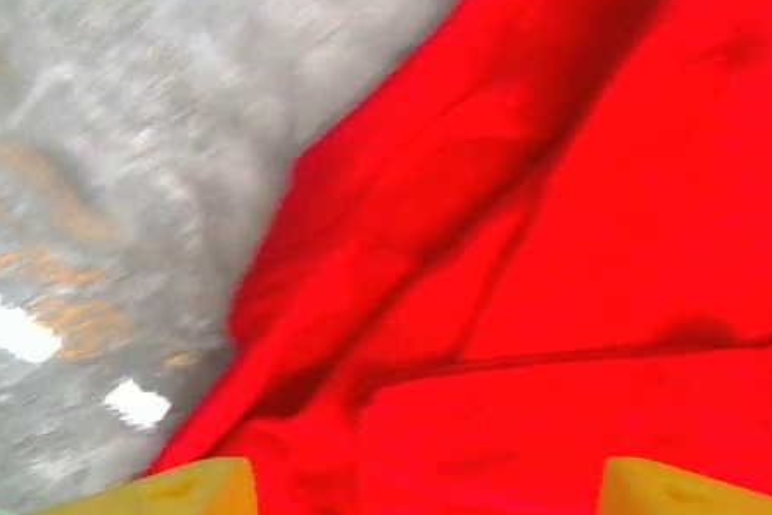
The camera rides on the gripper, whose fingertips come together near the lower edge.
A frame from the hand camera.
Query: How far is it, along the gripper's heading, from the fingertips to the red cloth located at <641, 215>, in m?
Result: roughly 0.111 m
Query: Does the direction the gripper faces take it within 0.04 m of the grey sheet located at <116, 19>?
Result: no
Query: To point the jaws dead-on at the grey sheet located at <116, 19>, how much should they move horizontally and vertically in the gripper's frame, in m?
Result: left 0.076 m; up 0.050 m
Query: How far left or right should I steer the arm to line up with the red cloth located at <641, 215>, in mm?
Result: right 62 mm
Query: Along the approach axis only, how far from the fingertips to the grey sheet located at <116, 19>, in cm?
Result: roughly 10.2 cm
